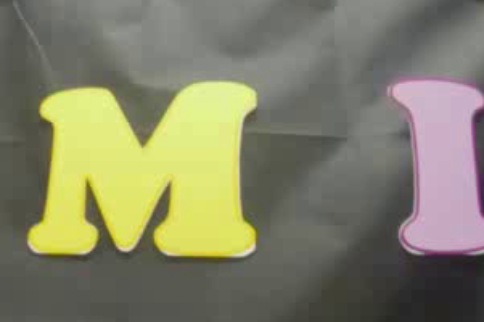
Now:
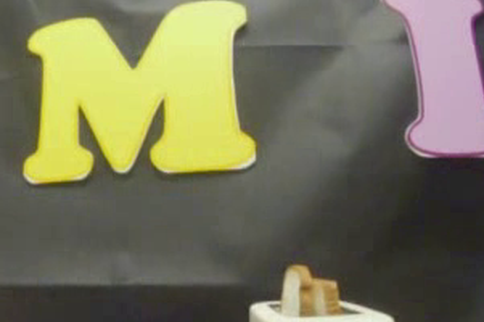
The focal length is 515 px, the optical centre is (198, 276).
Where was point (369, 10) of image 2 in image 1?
[374, 101]
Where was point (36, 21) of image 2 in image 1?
[49, 84]
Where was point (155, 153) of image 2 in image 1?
[158, 235]
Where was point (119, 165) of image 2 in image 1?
[123, 243]
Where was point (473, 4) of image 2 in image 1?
[475, 98]
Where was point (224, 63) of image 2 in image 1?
[231, 149]
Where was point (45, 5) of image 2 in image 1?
[59, 67]
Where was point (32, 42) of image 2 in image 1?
[44, 107]
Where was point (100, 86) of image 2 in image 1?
[109, 161]
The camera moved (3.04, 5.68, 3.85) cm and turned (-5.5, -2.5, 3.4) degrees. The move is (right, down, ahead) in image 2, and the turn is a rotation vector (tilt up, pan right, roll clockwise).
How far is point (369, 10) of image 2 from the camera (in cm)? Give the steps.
Match in image 1: (374, 101)
Lens distortion: too large to triangulate
Depth by eye ≈ 65.6 cm
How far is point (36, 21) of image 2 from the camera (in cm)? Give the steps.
Match in image 1: (49, 84)
Lens distortion: too large to triangulate
Depth by eye ≈ 79.3 cm
